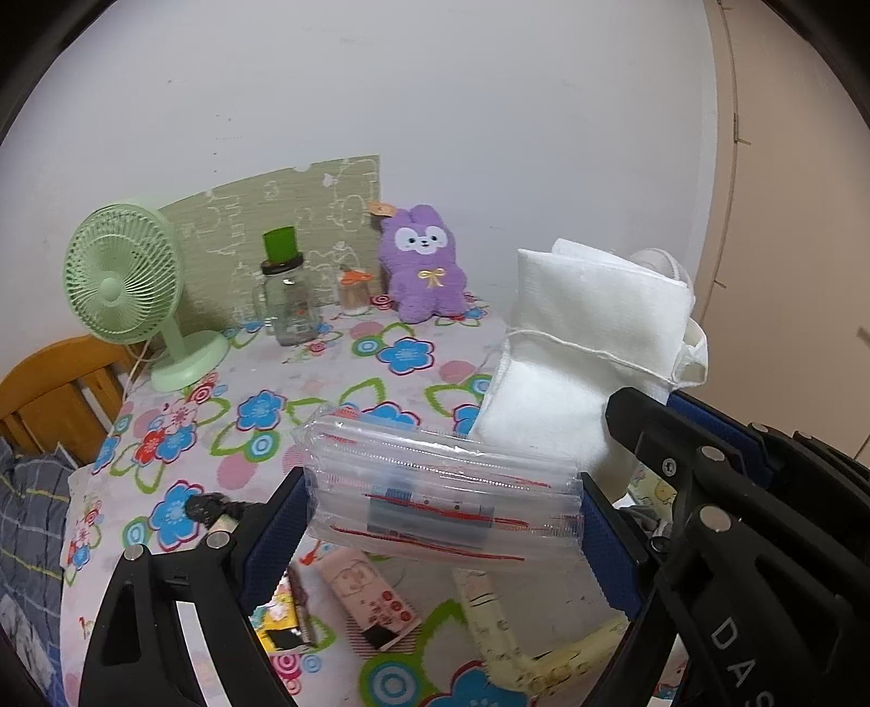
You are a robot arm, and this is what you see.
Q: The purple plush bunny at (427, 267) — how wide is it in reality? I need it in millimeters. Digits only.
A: 126
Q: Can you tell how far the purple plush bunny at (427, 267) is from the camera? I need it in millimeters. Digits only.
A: 526
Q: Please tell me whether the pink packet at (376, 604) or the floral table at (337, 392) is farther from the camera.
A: floral table
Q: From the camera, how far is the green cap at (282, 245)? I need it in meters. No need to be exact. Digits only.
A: 0.43
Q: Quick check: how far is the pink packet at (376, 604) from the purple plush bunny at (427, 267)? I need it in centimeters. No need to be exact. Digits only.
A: 48
